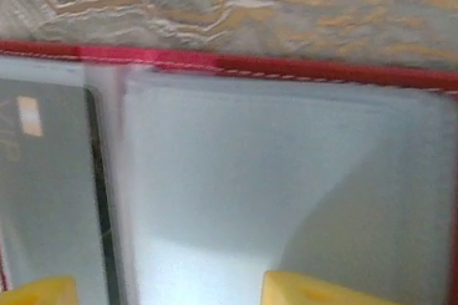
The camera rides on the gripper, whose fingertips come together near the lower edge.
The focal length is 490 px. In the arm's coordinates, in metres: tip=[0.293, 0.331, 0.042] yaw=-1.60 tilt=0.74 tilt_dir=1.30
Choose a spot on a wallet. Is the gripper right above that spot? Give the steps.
Wallet: at (161, 177)
Going straight down, the gripper lands at: (225, 255)
Gap right in the picture ~ -0.016 m
Gap up in the picture ~ 0.015 m
Picture right, in the arm's axes = (cos(yaw), sin(yaw)) = (cos(-1.60), sin(-1.60)) = (-0.029, -1.000)
Picture up, in the arm's axes = (-sin(yaw), cos(yaw)) = (1.000, -0.029)
Move = gap right * picture right + gap up * picture up = -0.016 * (-0.029, -1.000) + 0.015 * (1.000, -0.029) = (0.015, 0.016) m
New position = tip + move = (0.293, 0.331) + (0.015, 0.016) = (0.308, 0.347) m
Length of the move = sqrt(0.015**2 + 0.016**2) = 0.022 m
Lined up (within 0.02 m)? 0.022 >= 0.02, so no
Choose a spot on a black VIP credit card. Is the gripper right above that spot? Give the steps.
Black VIP credit card: at (40, 140)
Going straight down, the gripper lands at: (225, 255)
Gap right in the picture ~ -0.059 m
Gap up in the picture ~ 0.015 m
Picture right, in the arm's axes = (cos(yaw), sin(yaw)) = (cos(-1.60), sin(-1.60)) = (-0.029, -1.000)
Picture up, in the arm's axes = (-sin(yaw), cos(yaw)) = (1.000, -0.029)
Move = gap right * picture right + gap up * picture up = -0.059 * (-0.029, -1.000) + 0.015 * (1.000, -0.029) = (0.017, 0.059) m
New position = tip + move = (0.293, 0.331) + (0.017, 0.059) = (0.310, 0.390) m
Length of the move = sqrt(0.017**2 + 0.059**2) = 0.061 m
Lined up (within 0.02 m)? 0.061 >= 0.02, so no
